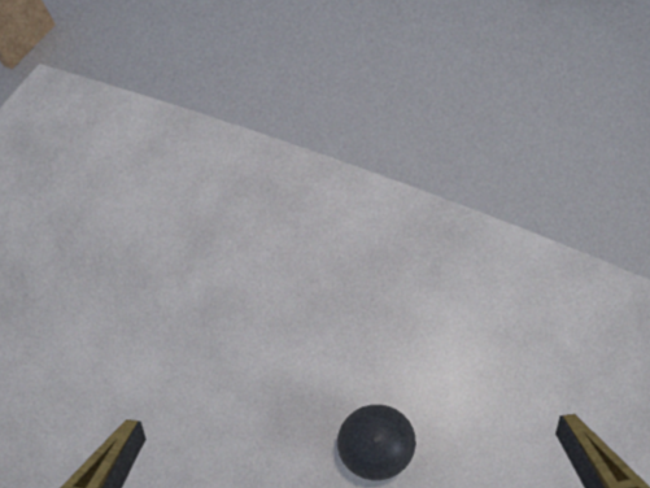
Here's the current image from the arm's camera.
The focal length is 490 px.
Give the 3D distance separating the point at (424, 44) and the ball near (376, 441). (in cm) 167.8
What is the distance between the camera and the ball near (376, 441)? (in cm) 21.6
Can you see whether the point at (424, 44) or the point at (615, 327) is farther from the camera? point at (424, 44)
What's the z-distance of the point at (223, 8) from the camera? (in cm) 187.2
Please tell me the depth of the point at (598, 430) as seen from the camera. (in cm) 23.7
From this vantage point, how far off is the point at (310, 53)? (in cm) 167.7
